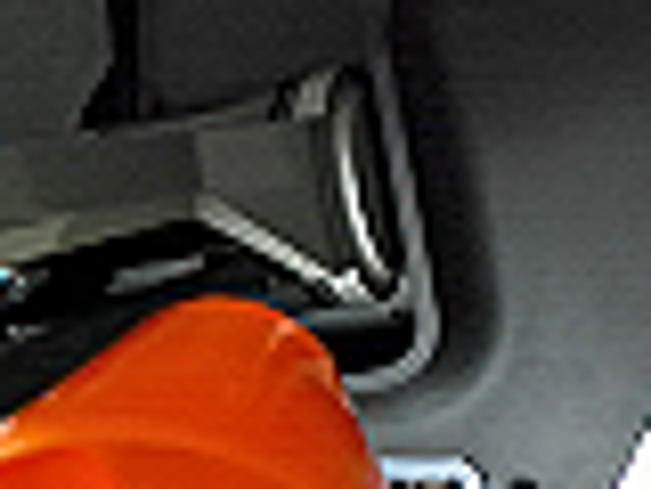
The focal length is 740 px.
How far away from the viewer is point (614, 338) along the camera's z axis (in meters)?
0.38

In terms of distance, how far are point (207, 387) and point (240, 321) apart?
0.116ft

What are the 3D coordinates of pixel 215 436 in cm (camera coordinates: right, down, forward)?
(-1.6, 2.8, 10.6)

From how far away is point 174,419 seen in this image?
0.363 ft

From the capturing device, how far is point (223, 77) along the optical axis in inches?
19.43

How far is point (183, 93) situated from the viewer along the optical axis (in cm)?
50.7

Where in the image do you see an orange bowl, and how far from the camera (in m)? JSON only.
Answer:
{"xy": [134, 468], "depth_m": 0.153}

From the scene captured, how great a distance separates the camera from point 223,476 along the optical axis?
15.5 cm

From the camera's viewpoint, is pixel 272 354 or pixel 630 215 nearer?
pixel 272 354

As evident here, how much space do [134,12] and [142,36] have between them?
18 mm

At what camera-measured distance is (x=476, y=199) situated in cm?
38.9

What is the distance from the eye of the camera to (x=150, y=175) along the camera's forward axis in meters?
0.24

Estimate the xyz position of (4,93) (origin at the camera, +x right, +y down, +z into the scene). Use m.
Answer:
(-0.241, -0.113, 0.531)

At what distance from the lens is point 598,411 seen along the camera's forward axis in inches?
14.98

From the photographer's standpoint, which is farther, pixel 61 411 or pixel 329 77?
pixel 329 77

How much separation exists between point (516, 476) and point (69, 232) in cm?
28.4

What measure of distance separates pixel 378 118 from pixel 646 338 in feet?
0.55

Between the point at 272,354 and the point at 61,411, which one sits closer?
the point at 61,411
